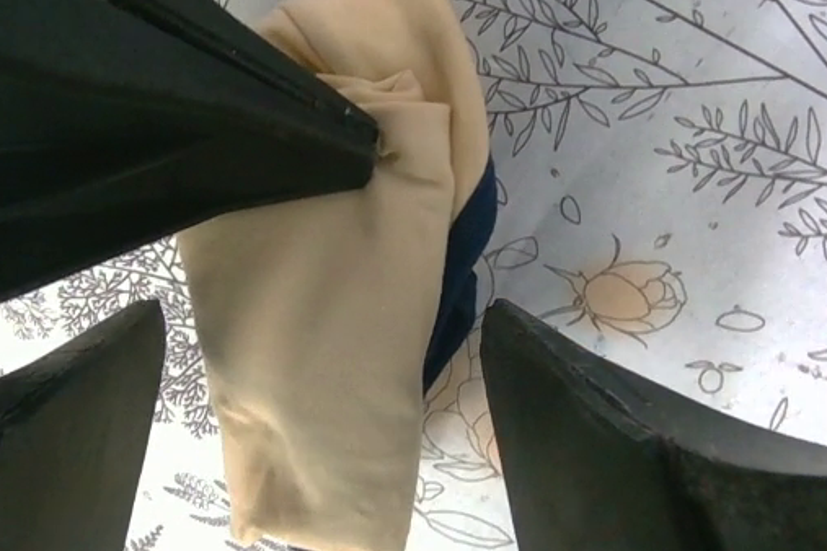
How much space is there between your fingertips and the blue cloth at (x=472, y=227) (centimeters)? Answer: 3.7
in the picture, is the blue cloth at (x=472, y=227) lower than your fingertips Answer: no
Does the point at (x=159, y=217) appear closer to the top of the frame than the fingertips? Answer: yes
